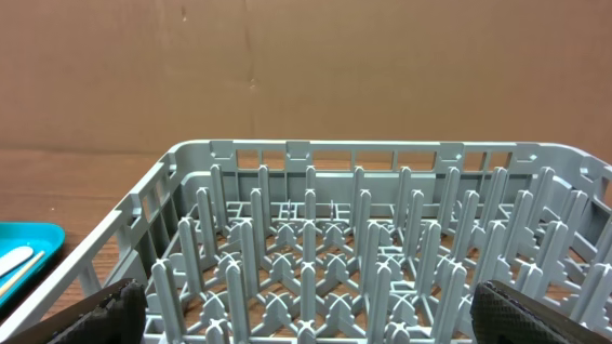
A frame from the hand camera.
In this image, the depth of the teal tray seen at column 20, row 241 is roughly 40.5 cm.
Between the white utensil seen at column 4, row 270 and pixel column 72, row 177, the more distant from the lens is pixel column 72, row 177.
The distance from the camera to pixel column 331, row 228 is 39.9 cm.
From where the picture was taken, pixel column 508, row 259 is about 37.8 cm away.
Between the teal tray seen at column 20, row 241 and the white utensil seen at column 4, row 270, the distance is 5.5 cm.
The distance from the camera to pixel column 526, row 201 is 35.8 cm.
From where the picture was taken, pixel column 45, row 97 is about 63.5 cm away.
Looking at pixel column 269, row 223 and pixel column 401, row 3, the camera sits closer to pixel column 269, row 223.
